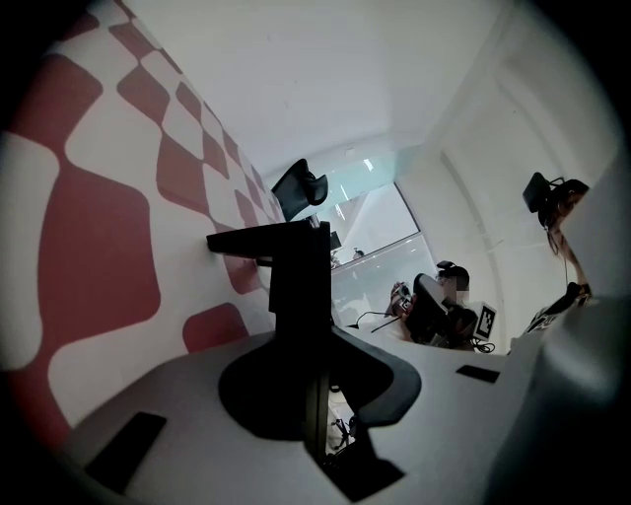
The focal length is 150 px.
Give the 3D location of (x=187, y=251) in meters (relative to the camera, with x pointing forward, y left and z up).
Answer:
(0.100, 0.107, 0.003)

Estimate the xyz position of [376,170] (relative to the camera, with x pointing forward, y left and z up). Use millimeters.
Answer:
(1755, -779, 1137)

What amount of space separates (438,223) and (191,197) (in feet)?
9.878

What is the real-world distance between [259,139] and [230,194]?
0.982 m

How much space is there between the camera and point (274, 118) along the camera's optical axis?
72.9 centimetres

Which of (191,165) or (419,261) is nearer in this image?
(191,165)

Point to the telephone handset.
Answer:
[295, 265]

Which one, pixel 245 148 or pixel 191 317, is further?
pixel 245 148

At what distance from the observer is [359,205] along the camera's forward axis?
2577 mm

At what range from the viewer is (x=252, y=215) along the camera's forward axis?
0.877ft

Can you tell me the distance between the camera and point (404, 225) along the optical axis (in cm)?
235.5

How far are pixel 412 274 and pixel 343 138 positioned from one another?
228.3cm

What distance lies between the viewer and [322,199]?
1.183 metres

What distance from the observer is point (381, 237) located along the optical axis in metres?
2.503

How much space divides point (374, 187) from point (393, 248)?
1.055m

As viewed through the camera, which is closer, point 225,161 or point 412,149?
point 225,161

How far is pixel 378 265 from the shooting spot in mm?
2357

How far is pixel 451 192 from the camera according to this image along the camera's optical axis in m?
1.993
